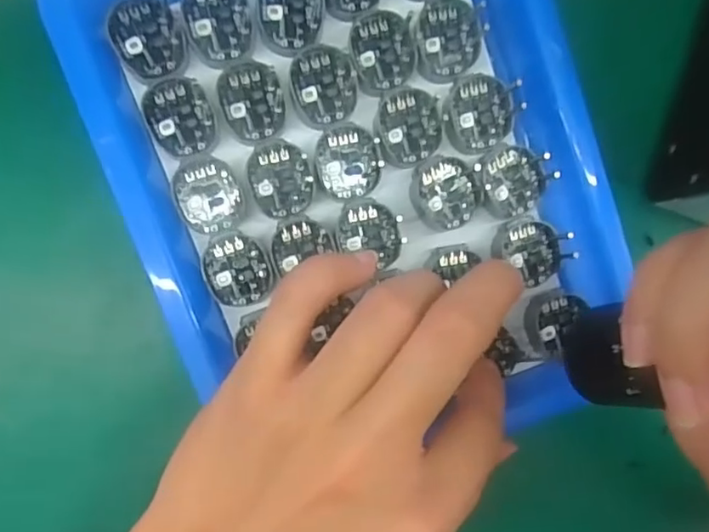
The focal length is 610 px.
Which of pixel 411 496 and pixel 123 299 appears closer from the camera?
pixel 411 496

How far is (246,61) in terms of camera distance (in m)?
0.237

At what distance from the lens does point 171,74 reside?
234 millimetres

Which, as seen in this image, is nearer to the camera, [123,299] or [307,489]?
[307,489]

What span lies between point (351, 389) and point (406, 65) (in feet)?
0.452

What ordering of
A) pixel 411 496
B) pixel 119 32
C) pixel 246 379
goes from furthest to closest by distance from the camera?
pixel 119 32, pixel 246 379, pixel 411 496

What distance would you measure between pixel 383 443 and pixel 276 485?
0.036 metres

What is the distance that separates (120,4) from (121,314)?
0.110m

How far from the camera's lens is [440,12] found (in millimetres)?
247

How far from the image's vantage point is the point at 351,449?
0.530ft

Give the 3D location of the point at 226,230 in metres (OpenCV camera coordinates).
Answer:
(-0.048, -0.012, 0.235)

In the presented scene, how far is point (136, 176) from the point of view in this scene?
8.64 inches

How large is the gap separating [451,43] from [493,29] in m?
0.020

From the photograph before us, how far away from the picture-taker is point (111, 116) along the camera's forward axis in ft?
0.721

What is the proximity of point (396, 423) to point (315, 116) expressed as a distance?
12.9 cm

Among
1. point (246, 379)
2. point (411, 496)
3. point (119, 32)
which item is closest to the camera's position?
point (411, 496)

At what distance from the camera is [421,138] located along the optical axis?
24.4cm

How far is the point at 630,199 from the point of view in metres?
0.263

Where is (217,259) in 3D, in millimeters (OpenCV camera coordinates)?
(-51, -2, 232)

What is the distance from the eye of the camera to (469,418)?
0.633 feet

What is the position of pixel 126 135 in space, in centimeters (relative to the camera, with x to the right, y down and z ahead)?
(-7.9, -4.4, 22.1)

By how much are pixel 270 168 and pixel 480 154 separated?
0.082m

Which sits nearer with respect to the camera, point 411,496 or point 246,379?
point 411,496
